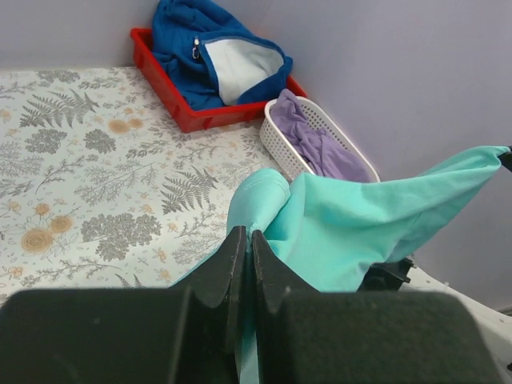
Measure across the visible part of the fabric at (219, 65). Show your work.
Actual size ≈ 33.1 cm
Edge pixels: (153, 21), (268, 99)
Size in the image = √((268 − 153)² + (99 − 21)²) = 139 px
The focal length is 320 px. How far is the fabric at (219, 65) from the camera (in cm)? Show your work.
Distance from the camera = focal length × actual size ÷ size in the image = 320 × 33.1 ÷ 139 = 76.2 cm
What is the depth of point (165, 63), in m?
0.713
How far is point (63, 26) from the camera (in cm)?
63.5
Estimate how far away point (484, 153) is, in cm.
33.1
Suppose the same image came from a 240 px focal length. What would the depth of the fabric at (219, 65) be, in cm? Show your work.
Distance from the camera = focal length × actual size ÷ size in the image = 240 × 33.1 ÷ 139 = 57.2 cm
